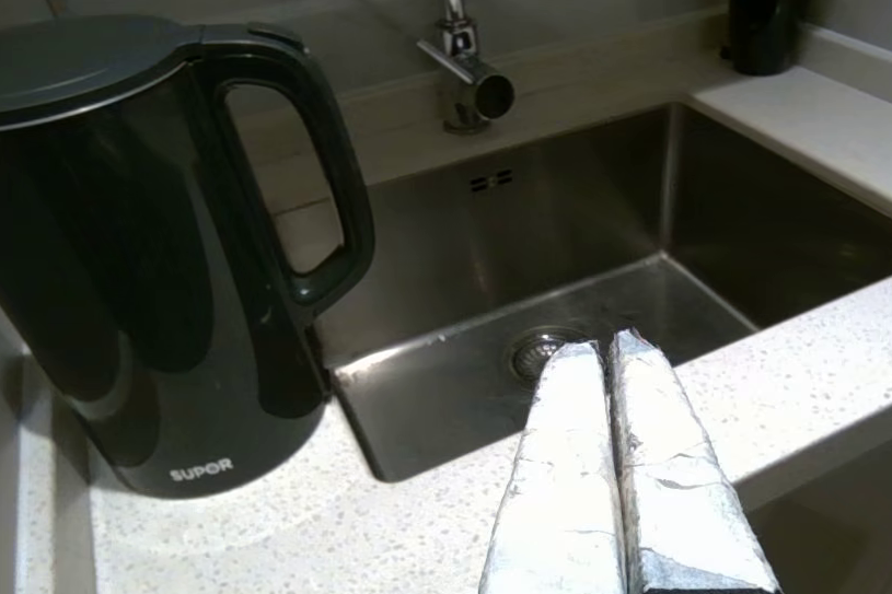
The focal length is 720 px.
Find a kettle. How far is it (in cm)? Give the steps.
Pixel: (113, 249)
Endpoints: (12, 322), (325, 78)
Size in the image = √((325 - 12)² + (322 - 78)²) = 397 px
Real size ≈ 18.6 cm
Depth = focal length × real size / size in the image = 720 × 18.6 / 397 = 33.7 cm
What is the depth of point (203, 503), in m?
0.409
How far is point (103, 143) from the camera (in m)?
0.290
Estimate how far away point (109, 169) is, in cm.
29.7
